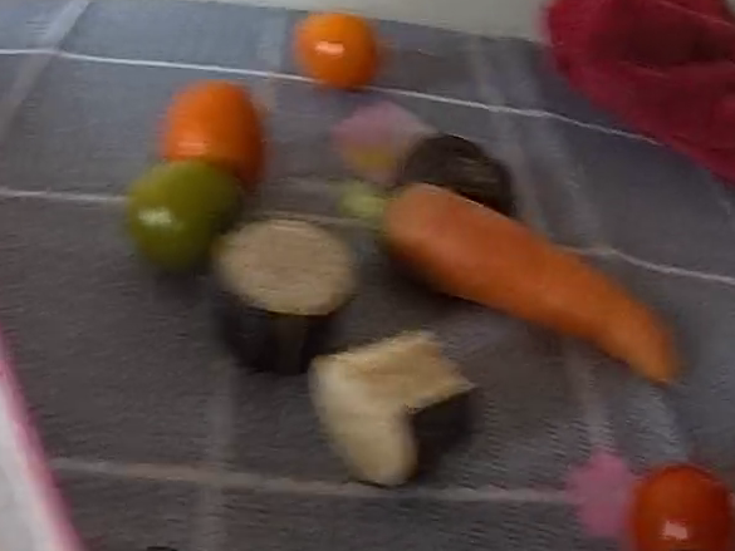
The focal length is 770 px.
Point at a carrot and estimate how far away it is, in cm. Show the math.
Position in the image: (466, 250)
Edge pixels: (384, 214), (669, 336)
Apparent size = √((669 − 384)² + (336 − 214)²) = 310 px
Real size ≈ 9.6 cm
Distance = focal length × real size / apparent size = 770 × 9.6 / 310 = 23.8 cm
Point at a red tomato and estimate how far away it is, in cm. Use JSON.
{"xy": [682, 510], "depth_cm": 17.6}
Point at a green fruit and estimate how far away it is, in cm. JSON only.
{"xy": [180, 205], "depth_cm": 20.5}
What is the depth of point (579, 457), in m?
0.209
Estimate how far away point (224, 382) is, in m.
0.199
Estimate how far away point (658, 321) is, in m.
0.238
